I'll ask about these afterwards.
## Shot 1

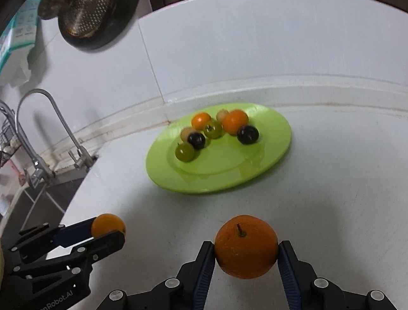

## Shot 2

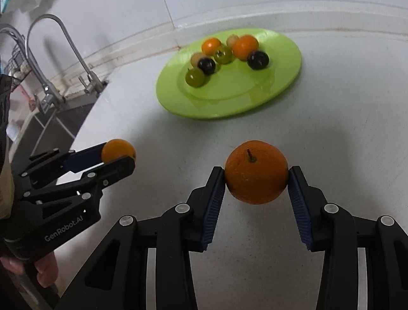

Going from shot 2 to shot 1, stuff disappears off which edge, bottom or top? Bottom
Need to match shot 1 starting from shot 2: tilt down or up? Up
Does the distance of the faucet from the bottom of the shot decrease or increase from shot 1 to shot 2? Increase
